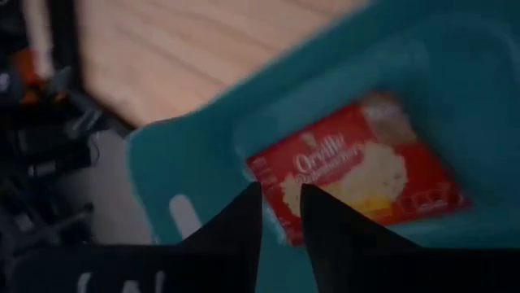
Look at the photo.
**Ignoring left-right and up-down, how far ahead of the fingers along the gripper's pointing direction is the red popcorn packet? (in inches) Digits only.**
4.0

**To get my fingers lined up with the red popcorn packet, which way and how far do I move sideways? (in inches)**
right: 2.6

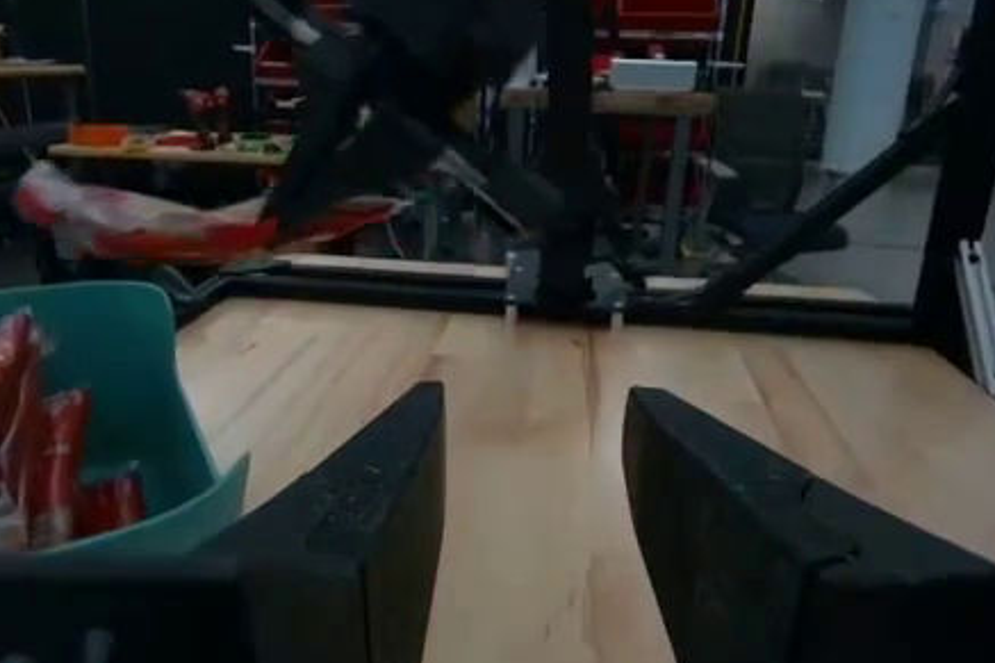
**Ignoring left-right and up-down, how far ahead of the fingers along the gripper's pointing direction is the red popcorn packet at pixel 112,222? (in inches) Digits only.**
7.4

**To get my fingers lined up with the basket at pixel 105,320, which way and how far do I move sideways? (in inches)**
left: 9.3

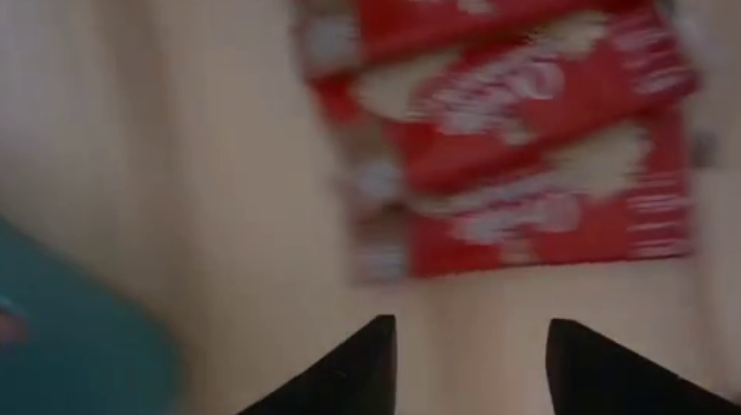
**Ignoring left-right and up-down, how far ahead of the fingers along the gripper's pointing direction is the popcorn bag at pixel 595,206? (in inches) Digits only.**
4.5

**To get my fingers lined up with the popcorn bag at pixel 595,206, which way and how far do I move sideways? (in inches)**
right: 2.3

